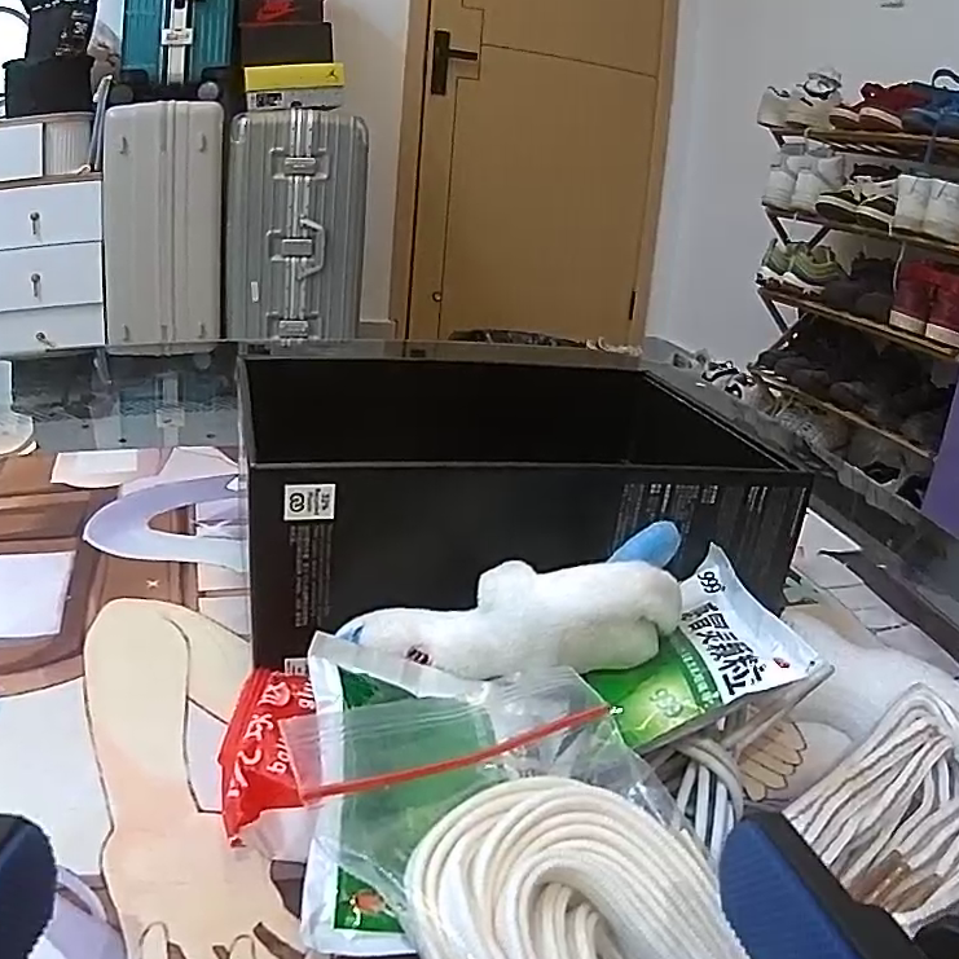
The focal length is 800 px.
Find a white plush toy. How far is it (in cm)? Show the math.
Position in the image: (577, 619)
Endpoints: (508, 562), (516, 672)
Size in pixels = sqrt((516 - 508)**2 + (672 - 562)**2) = 110 px
Actual size ~ 2.7 cm
Distance from the camera = focal length * actual size / size in pixels = 800 * 2.7 / 110 = 19.6 cm
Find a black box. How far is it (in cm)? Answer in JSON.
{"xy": [397, 479], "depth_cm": 20.2}
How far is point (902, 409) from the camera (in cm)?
142.3
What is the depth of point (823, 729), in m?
0.235
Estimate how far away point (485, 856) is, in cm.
13.6
